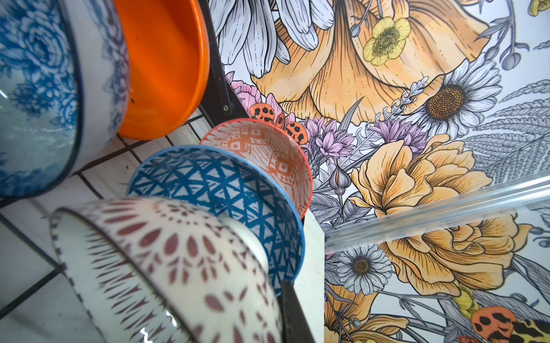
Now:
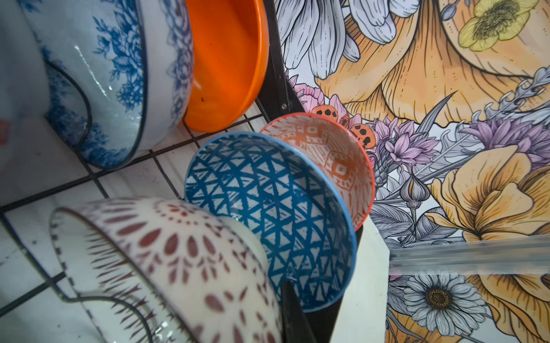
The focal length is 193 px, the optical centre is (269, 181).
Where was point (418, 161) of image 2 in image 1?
[341, 154]
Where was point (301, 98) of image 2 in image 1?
[238, 95]
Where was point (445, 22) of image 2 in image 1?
[353, 39]
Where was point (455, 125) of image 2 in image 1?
[364, 124]
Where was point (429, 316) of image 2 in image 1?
[355, 282]
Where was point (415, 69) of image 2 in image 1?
[334, 75]
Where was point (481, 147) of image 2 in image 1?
[382, 141]
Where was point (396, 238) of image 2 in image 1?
[329, 222]
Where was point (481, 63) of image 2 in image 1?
[379, 75]
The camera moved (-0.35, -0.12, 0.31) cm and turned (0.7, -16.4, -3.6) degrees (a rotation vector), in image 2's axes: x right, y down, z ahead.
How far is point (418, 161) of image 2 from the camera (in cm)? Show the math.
Same point in image 1: (341, 154)
Lens distortion: small
With the camera's turn undone = (341, 154) rotated by (-0.7, 16.4, 3.6) degrees = (415, 159)
Parallax in x = 415 − 418 = -3 px, too small to triangulate
Depth by eye ≈ 35.2 cm
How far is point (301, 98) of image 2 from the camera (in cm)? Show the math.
Same point in image 1: (238, 95)
Lens distortion: small
With the camera's turn undone = (238, 95) rotated by (-0.7, 16.4, 3.6) degrees = (299, 98)
Parallax in x = 299 − 301 = -2 px, too small to triangulate
Depth by eye ≈ 39.9 cm
